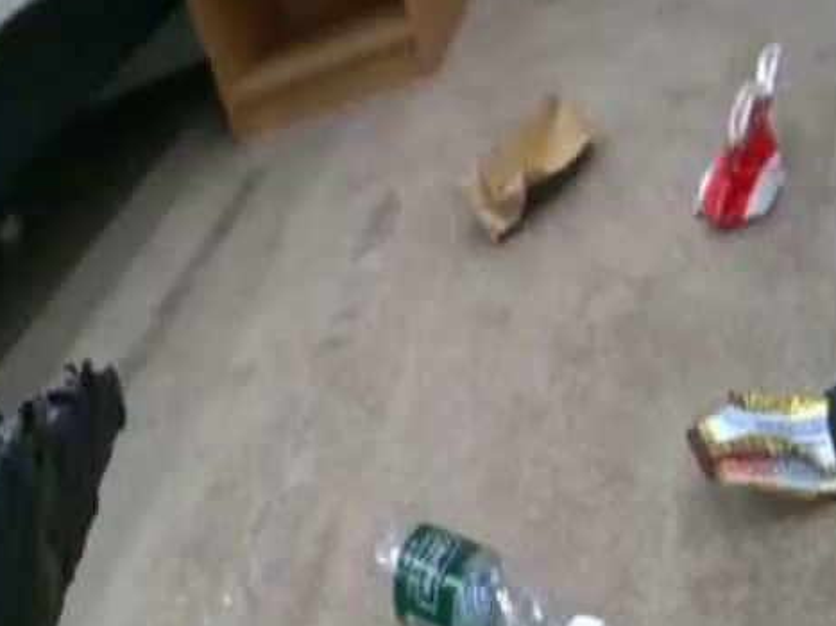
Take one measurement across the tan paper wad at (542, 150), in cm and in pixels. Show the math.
Physical size ≈ 17.1 cm
Edges: (475, 218), (580, 113)
Size in pixels = √((580 - 475)² + (218 - 113)²) = 148 px
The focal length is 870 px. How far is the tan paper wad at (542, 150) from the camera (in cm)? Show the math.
Distance = focal length · physical size / size in pixels = 870 · 17.1 / 148 = 100.5 cm
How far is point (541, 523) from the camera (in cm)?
67.1
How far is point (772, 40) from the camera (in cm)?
107.3
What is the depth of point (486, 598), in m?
0.583
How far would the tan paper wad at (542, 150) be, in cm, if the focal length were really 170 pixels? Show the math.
Distance = focal length · physical size / size in pixels = 170 · 17.1 / 148 = 19.6 cm
